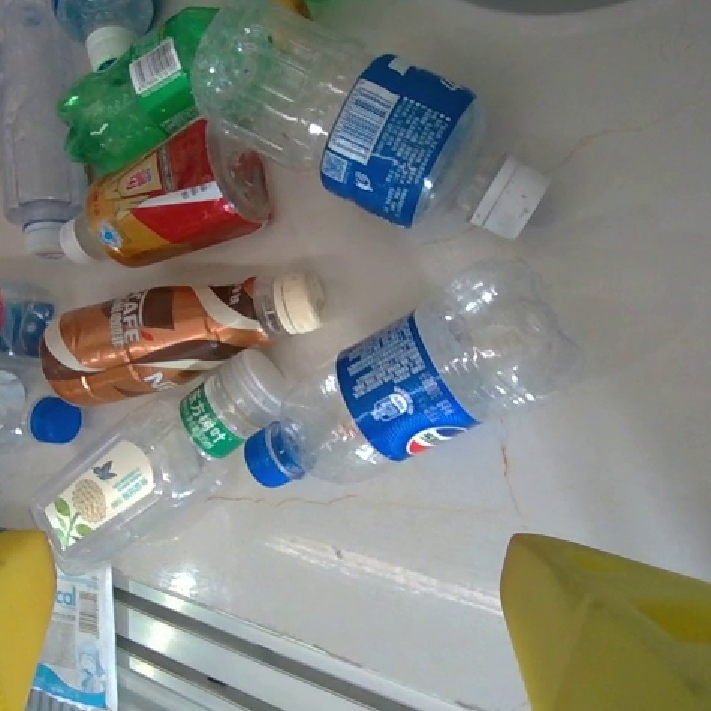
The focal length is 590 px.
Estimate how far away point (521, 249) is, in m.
0.269
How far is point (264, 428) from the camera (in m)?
0.296
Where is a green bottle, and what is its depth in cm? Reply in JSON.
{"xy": [126, 108], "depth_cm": 32.5}
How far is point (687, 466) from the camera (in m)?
0.232
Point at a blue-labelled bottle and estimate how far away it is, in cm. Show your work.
Pixel: (481, 352)
Edge pixels: (370, 337), (435, 445)
Apparent span = √((435 - 370)² + (445 - 337)²) = 126 px
Physical span ≈ 5.2 cm
Depth = focal length × physical span / apparent span = 590 × 5.2 / 126 = 24.3 cm
